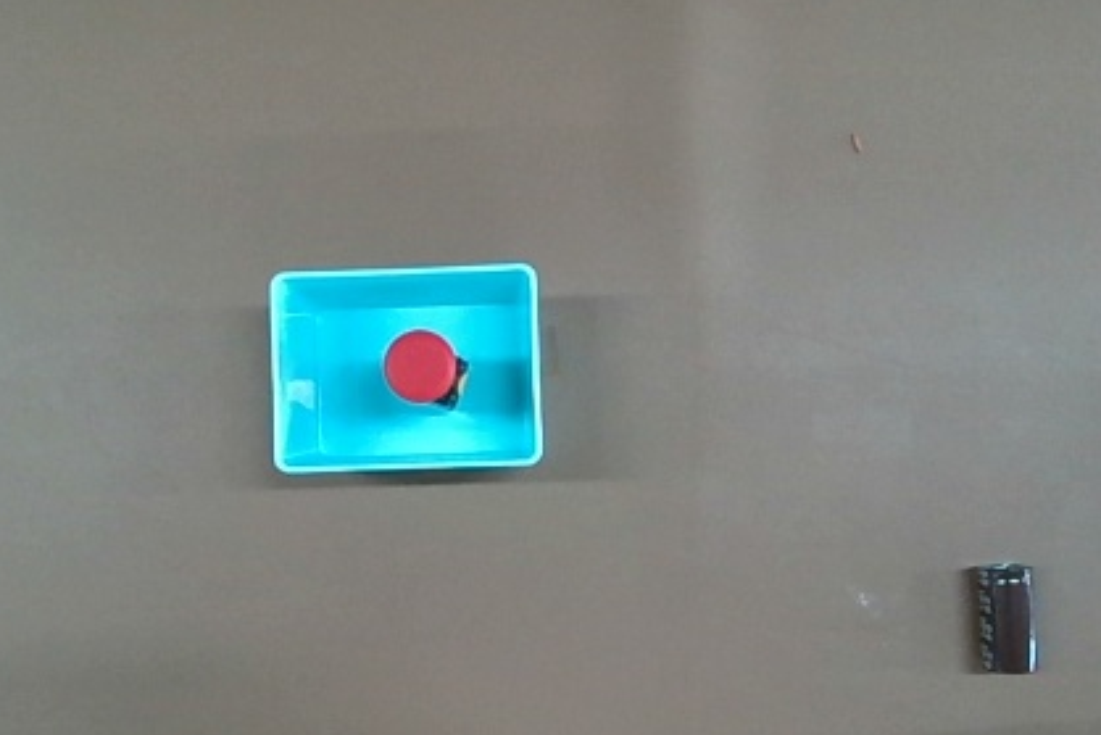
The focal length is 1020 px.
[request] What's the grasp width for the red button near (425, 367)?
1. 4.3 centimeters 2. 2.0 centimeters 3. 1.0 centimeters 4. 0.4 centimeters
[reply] 1.
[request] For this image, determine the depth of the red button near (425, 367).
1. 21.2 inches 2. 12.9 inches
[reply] 1.
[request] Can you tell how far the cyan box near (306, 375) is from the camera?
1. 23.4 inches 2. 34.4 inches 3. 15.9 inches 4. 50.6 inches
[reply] 1.
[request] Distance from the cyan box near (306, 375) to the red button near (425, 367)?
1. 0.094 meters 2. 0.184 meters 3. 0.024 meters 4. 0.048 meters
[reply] 1.
